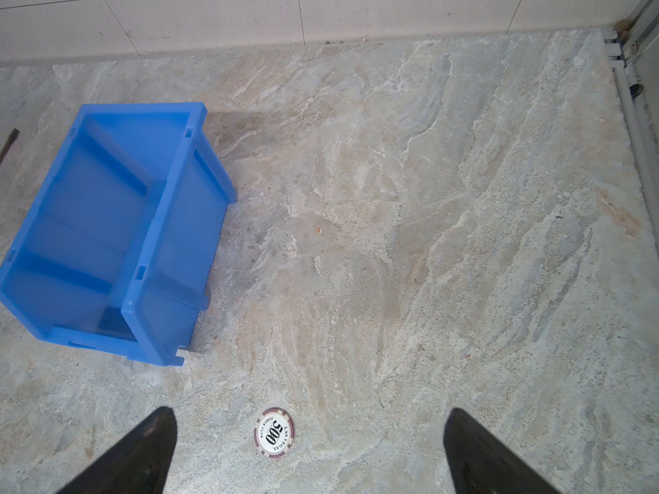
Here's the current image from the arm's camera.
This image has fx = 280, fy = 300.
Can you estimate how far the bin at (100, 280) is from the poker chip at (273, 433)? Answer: The distance separating the poker chip at (273, 433) and the bin at (100, 280) is roughly 27.1 centimeters.
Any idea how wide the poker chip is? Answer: Edge to edge, the poker chip spans 4.1 centimeters.
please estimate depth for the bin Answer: The bin appears at a camera distance of 34.4 centimeters.
